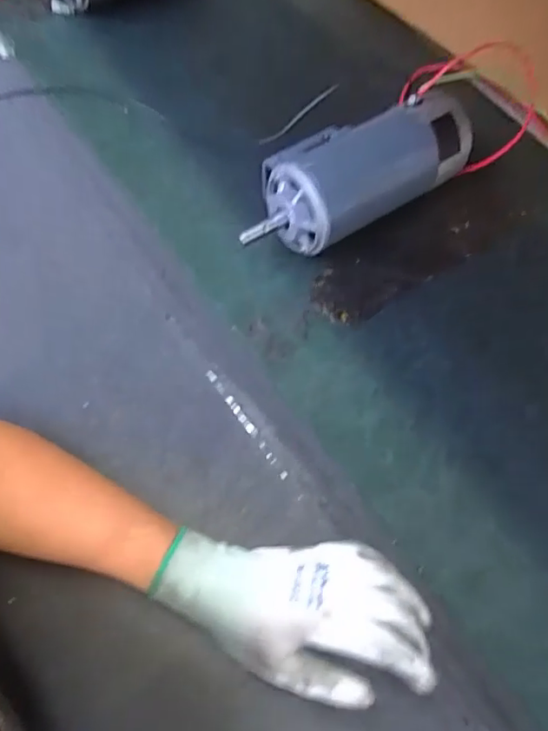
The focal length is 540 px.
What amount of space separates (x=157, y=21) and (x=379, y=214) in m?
0.374

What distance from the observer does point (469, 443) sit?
45.5 centimetres

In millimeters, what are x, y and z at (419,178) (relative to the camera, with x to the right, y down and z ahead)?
(132, -170, 536)

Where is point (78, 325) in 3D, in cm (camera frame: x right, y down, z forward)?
(-17.4, -3.4, 47.4)

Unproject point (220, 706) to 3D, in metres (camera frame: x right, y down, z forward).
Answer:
(-0.036, 0.232, 0.344)

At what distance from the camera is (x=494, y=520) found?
425 mm

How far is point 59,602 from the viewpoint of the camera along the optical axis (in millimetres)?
364

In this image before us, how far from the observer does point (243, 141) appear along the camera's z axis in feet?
1.931

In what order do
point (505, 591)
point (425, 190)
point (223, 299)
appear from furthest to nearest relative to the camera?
point (425, 190), point (223, 299), point (505, 591)

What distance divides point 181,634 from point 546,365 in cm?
38.5

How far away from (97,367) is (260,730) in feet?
1.003

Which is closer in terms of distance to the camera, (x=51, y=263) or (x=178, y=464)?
(x=178, y=464)

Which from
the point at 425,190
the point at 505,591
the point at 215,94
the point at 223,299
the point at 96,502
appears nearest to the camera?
the point at 96,502

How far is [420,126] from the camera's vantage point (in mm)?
523

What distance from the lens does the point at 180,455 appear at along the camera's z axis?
429 mm

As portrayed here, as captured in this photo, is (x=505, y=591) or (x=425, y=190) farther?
(x=425, y=190)

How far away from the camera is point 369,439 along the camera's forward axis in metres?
0.448

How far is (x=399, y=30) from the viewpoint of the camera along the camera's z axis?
0.694m

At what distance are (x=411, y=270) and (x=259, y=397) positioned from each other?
0.665ft

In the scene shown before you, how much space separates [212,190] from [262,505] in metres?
0.328

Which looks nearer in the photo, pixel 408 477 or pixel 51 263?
pixel 408 477

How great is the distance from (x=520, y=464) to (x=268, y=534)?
0.213 metres

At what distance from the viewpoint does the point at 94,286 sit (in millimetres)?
496
